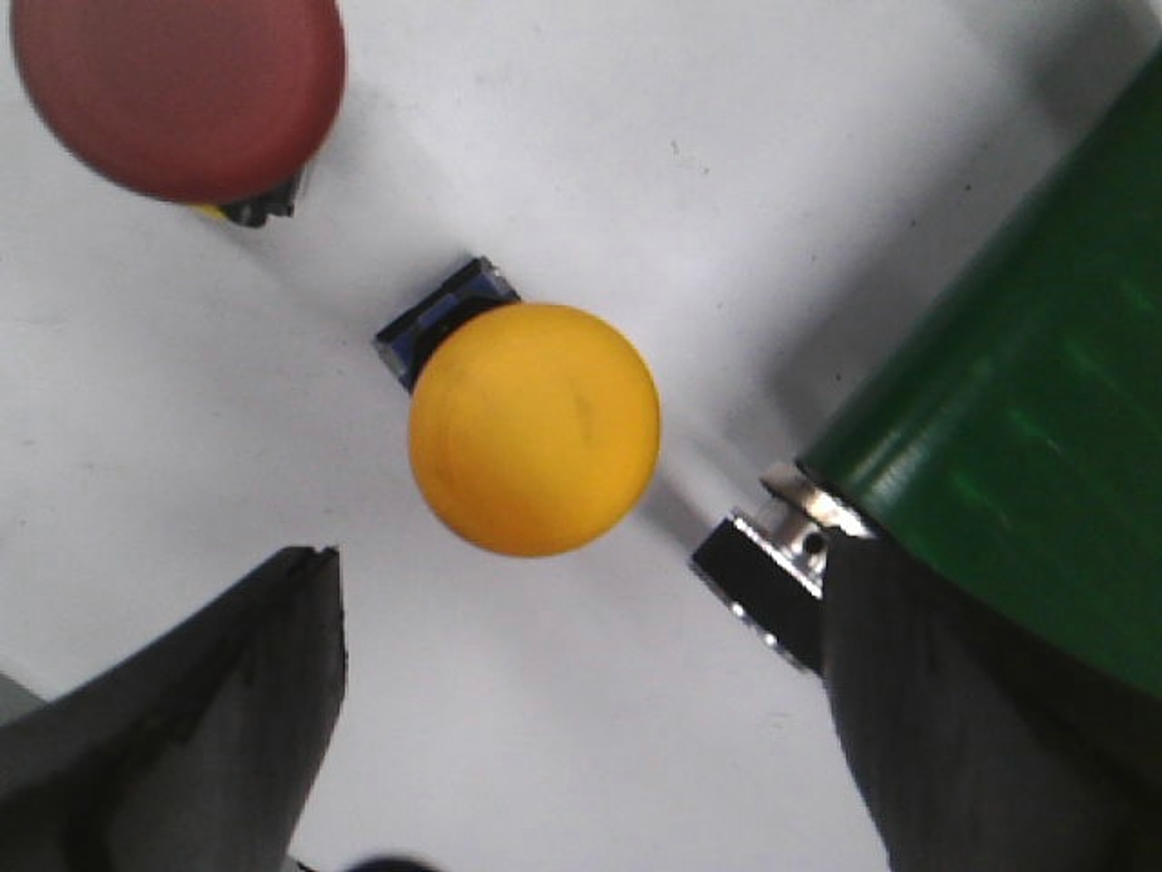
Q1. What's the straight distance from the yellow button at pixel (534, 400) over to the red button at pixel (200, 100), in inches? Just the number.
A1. 2.2

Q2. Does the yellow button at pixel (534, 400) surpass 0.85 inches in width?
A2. Yes

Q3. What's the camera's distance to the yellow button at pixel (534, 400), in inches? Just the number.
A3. 5.0

